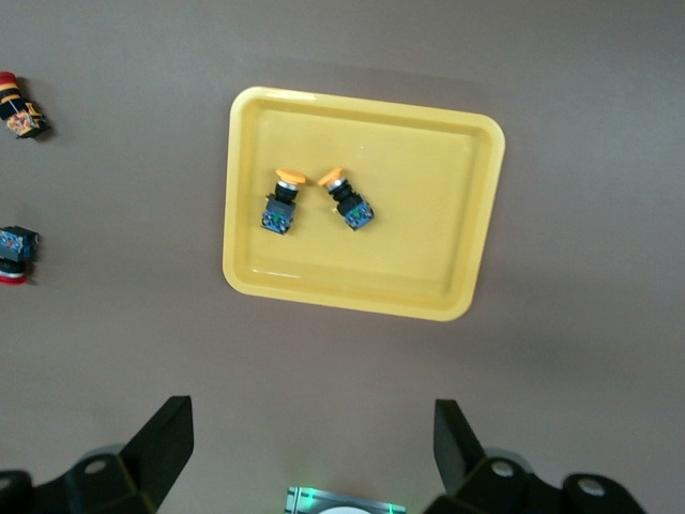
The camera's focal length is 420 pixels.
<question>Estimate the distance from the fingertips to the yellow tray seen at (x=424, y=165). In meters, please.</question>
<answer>0.420 meters.</answer>
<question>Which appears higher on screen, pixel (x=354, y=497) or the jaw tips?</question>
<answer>The jaw tips.</answer>
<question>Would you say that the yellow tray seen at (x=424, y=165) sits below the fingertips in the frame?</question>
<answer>No.</answer>
